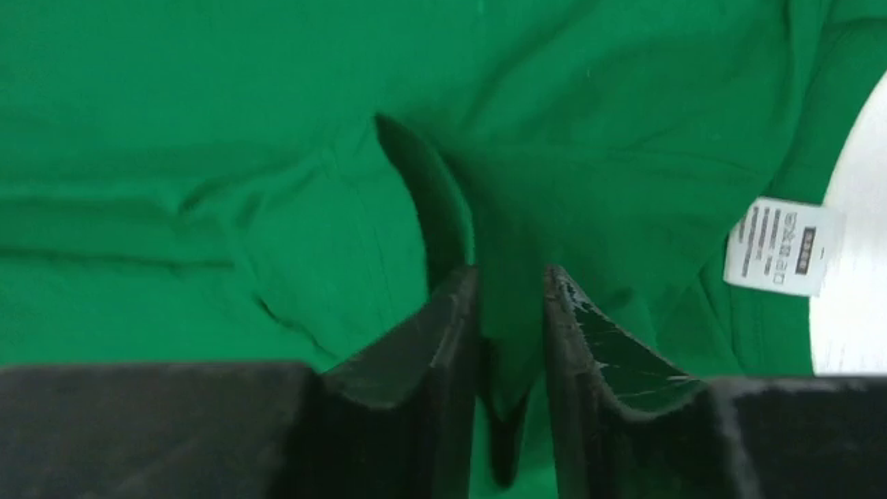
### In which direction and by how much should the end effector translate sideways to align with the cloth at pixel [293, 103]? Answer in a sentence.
The left/right gap between the gripper fingers and the cloth measures 84 mm left.

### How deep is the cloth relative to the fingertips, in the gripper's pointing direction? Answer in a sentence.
Ignoring sideways offset, the cloth is ahead of the fingertips along the approach axis by 94 mm.

